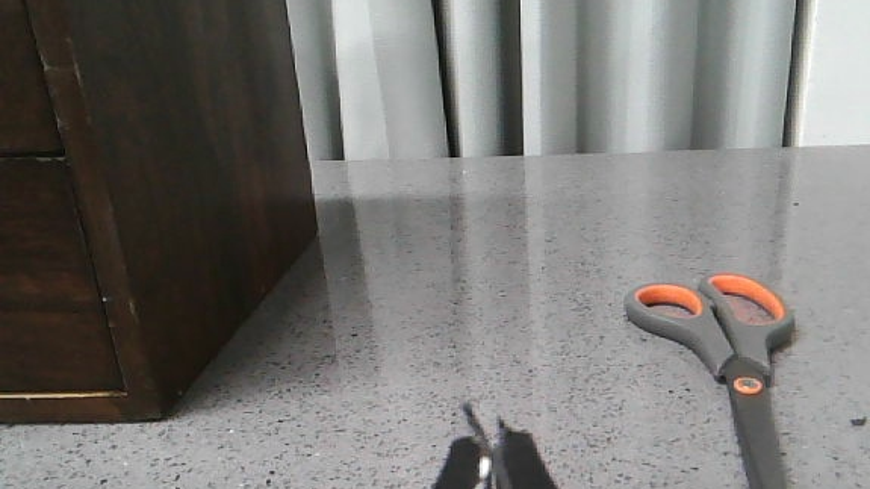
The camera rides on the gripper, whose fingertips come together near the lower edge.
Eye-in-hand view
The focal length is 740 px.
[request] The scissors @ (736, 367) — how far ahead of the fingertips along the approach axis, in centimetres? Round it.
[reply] 19
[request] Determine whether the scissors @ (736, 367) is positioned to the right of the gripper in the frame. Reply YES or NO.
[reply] YES
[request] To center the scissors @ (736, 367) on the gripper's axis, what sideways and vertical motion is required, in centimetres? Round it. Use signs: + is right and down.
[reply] [11, 7]
